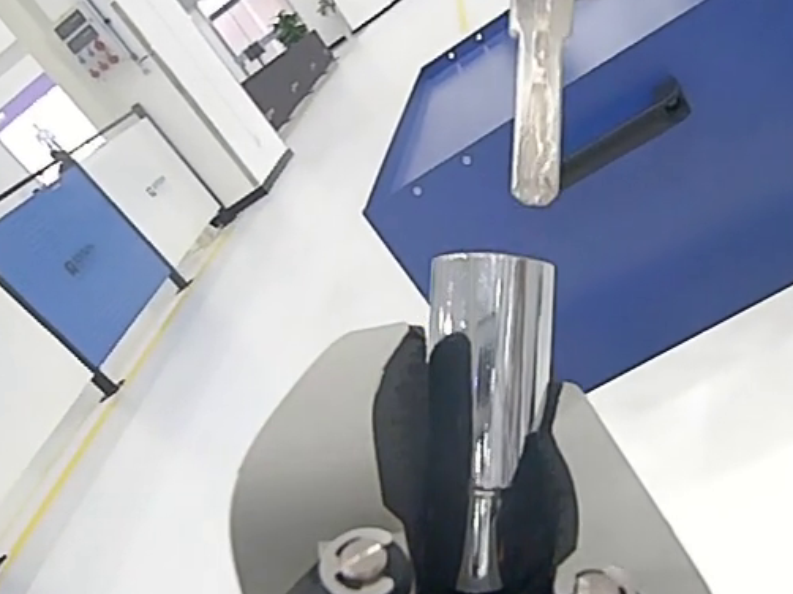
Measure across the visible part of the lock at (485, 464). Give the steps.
Real span ~ 4.9 cm
Opposite edges: (481, 592), (493, 252)
Span in pixels = sqrt((493 - 481)**2 + (592 - 252)**2) = 340 px
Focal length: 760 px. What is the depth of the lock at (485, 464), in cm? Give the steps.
Depth = focal length * real span / span in pixels = 760 * 4.9 / 340 = 11.0 cm
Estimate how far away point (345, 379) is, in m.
0.106
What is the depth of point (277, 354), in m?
3.135
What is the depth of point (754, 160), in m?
0.606
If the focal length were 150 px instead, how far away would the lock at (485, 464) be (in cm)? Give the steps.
Depth = focal length * real span / span in pixels = 150 * 4.9 / 340 = 2.2 cm
